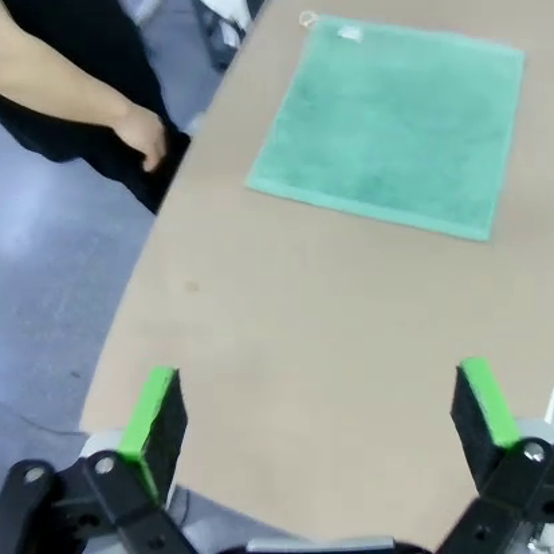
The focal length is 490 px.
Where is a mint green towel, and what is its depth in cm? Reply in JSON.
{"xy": [393, 130], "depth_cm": 68.4}
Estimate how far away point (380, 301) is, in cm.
60.9
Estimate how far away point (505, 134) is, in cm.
65.4
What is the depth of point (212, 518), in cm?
136.5
